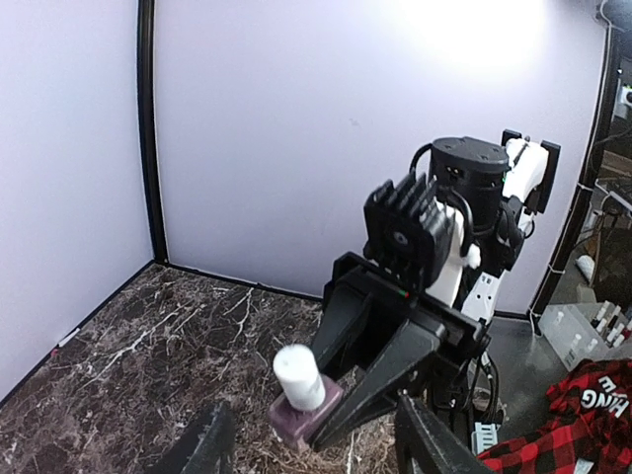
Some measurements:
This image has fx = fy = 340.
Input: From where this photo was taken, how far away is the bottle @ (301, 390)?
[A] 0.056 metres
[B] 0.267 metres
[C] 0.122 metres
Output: C
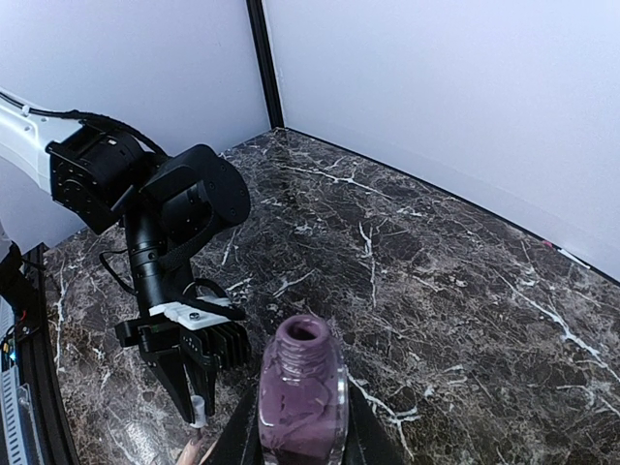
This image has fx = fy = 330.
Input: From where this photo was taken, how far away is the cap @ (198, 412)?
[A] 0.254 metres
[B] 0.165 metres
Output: A
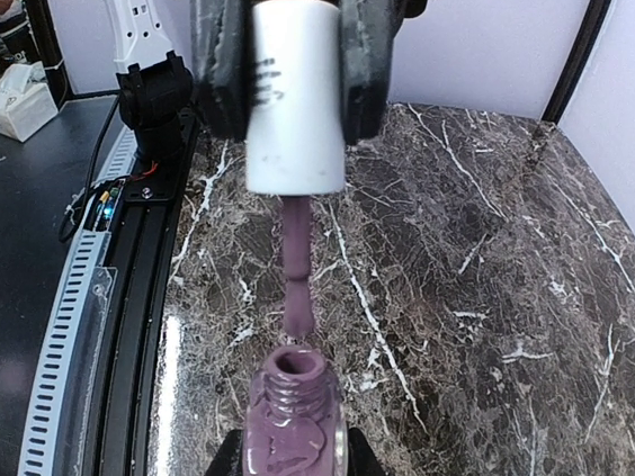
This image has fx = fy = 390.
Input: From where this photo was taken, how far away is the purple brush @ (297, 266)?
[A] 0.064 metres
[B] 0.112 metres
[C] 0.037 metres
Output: A
